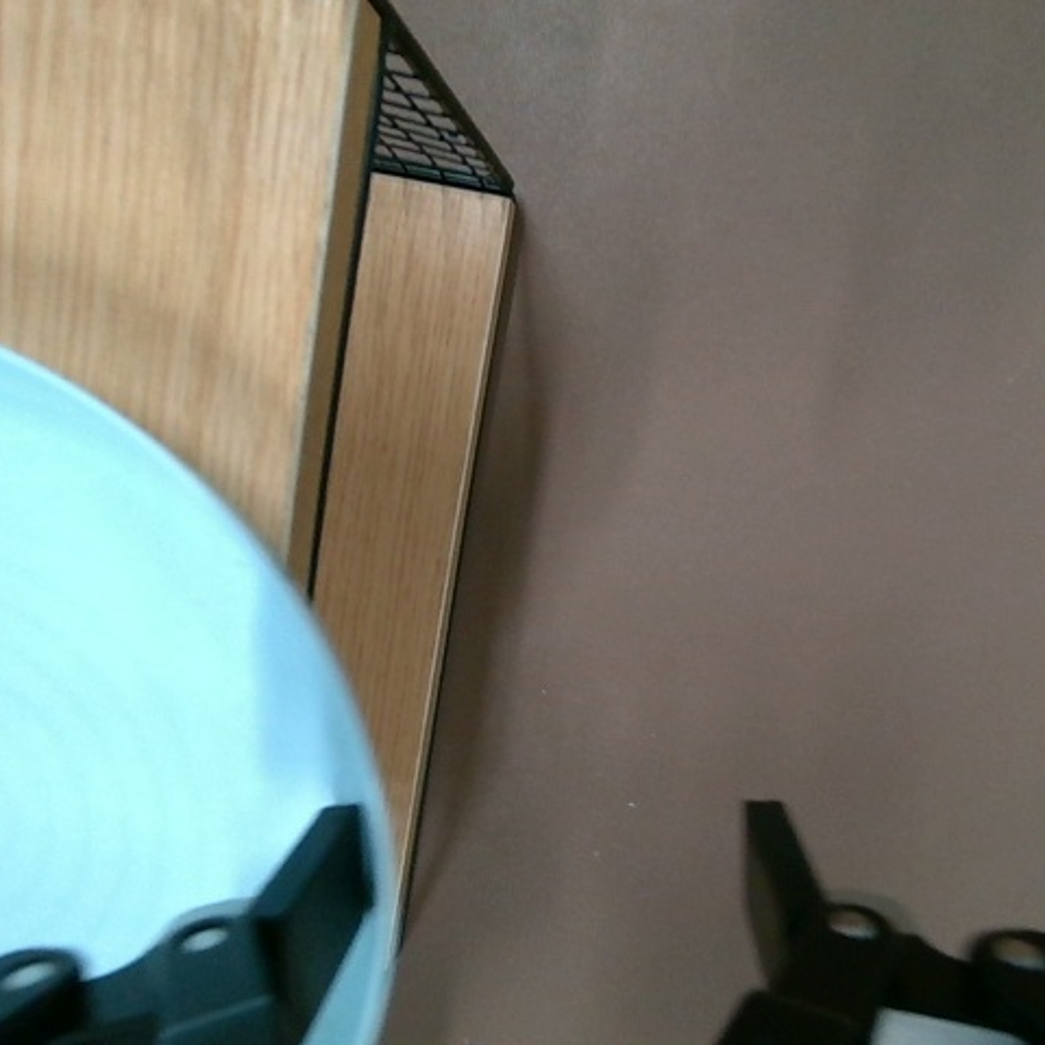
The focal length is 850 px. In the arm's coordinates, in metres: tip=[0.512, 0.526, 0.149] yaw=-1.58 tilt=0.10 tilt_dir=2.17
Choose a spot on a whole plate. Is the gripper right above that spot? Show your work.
Whole plate: at (133, 723)
Where the gripper would land: (609, 620)
Error right in the picture ~ -0.074 m
Error up in the picture ~ 0.026 m, after correcting for the viewing angle (in raw pixels, the point is below the landing spot)
Picture right, in the arm's axes = (cos(yaw), sin(yaw)) = (cos(-1.58), sin(-1.58)) = (-0.009, -1.000)
Picture up, in the arm's axes = (-sin(yaw), cos(yaw)) = (1.000, -0.009)
Move = error right * picture right + error up * picture up = -0.074 * (-0.009, -1.000) + 0.026 * (1.000, -0.009) = (0.027, 0.074) m
Target = tip + move = (0.512, 0.526) + (0.027, 0.074) = (0.539, 0.600) m
Length of the move = sqrt(0.027**2 + 0.074**2) = 0.079 m
Lined up (within 0.02 m)? 0.079 >= 0.02, so no
